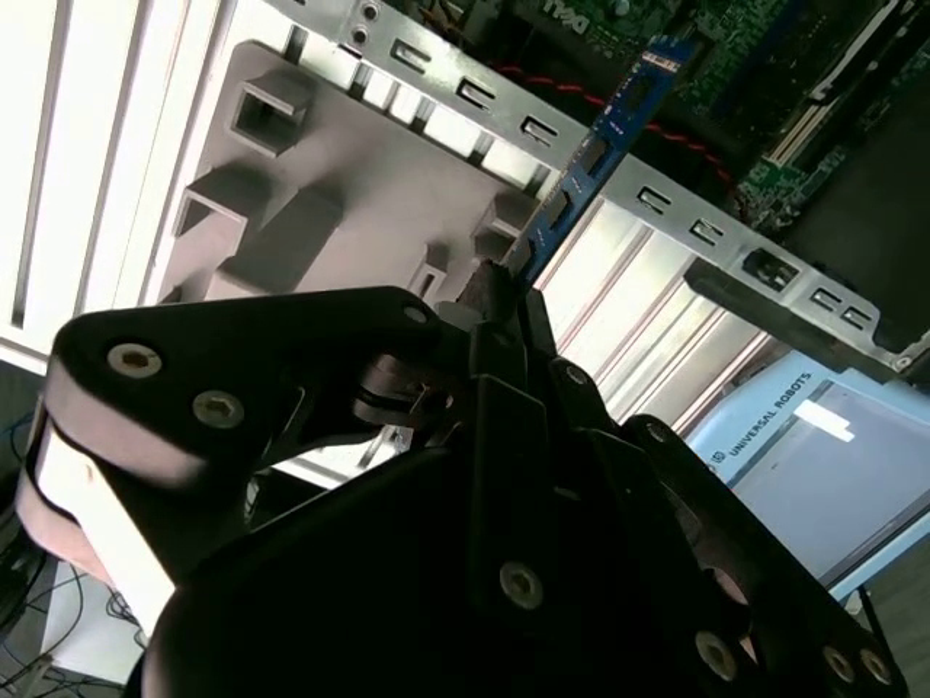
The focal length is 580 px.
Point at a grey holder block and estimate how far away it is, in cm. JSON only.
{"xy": [266, 122], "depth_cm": 32.1}
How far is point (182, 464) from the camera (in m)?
0.070
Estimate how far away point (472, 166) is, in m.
0.346
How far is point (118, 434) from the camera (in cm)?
7.0
